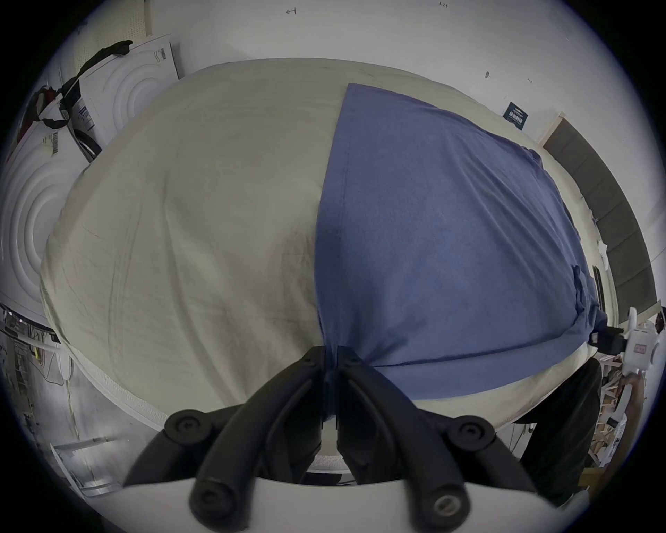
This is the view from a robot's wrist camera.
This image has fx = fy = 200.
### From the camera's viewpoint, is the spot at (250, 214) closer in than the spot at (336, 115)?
Yes

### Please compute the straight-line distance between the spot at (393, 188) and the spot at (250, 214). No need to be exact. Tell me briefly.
Best guess: 139 mm.

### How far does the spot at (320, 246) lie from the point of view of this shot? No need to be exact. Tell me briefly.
155 mm.

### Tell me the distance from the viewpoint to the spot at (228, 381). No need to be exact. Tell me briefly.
Approximately 110 mm.

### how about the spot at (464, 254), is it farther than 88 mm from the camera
Yes

